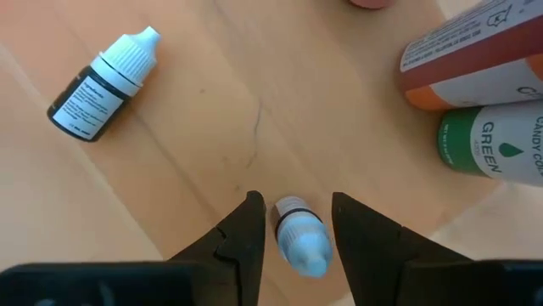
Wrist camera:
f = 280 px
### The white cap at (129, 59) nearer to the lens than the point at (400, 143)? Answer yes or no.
yes

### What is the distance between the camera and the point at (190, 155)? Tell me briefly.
Roughly 122 mm.

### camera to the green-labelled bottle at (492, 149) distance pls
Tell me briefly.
Somewhere near 97 mm.

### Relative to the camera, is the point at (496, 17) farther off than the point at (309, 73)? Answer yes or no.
no

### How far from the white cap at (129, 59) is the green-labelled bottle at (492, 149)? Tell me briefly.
Looks like 134 mm.

